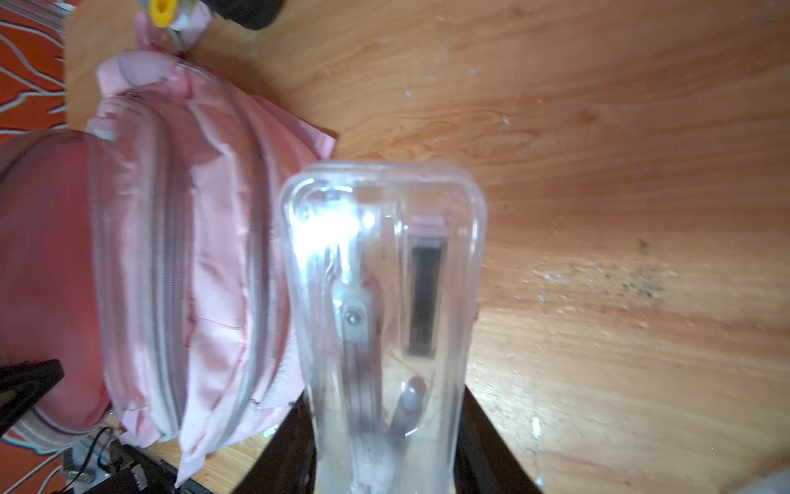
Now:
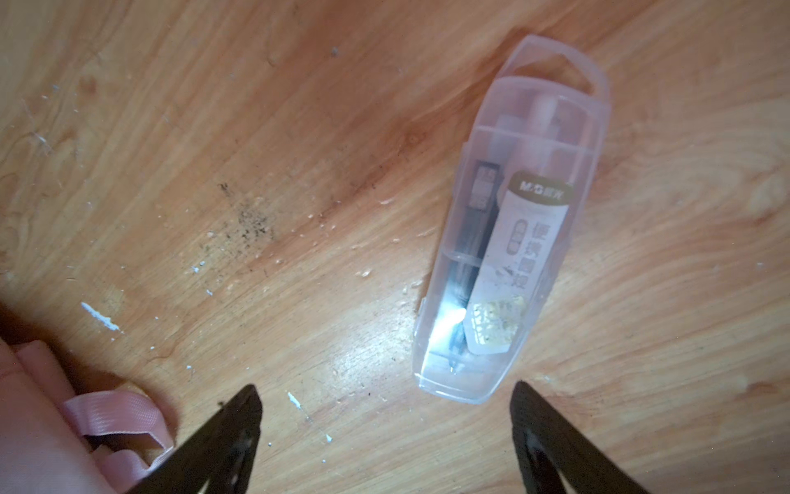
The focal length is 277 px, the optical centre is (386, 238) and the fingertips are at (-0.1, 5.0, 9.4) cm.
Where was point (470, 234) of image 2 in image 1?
out of view
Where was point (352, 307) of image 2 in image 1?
[687, 409]
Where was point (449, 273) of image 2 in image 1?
out of view
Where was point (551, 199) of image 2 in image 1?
out of view
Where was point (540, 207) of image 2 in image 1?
out of view
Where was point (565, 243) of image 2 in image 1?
out of view
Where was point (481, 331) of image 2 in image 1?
out of view
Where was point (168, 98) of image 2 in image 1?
[655, 162]
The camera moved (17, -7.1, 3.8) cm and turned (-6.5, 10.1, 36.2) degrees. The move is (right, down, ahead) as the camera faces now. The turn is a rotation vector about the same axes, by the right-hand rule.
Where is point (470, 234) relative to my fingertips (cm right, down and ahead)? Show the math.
Match in image 1: out of view, so can't triangulate
Depth: about 11.3 cm
Right of the camera = (x - centre x) * depth / focal length = (470 - 386) * 11.3 / 277 = 3.4 cm
Down from the camera = (y - centre y) * depth / focal length = (234 - 238) * 11.3 / 277 = -0.2 cm
From the fingertips = (right, down, depth) - fingertips = (3.4, -0.2, 11.3) - (-0.1, 5.0, 9.4) = (3.5, -5.2, 1.9) cm
Is that point where the fingertips would close? no
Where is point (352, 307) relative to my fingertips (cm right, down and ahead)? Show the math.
Match in image 1: (687, 409)
Lens distortion: small
With the camera's turn undone = (687, 409) rotated by (6.5, -10.1, -36.2) degrees = (618, 192)
Disparity in x = 618 - 352 = 266 px
Pixels from centre = 618 - 386 = 232 px
Depth = (focal length * move right - pixels from centre * move ahead) / disparity = (277 * 17 - 232 * 3.8) / 266 = (4709 - 881.6) / 266 = 3827.4 / 266 = 14.4 cm
Right of the camera: about -1.7 cm
Down from the camera: about 3.4 cm
From the fingertips = (right, down, depth) - fingertips = (-1.7, 3.4, 14.4) - (-0.1, 5.0, 9.4) = (-1.6, -1.6, 5.0) cm
Is that point where the fingertips would close? no
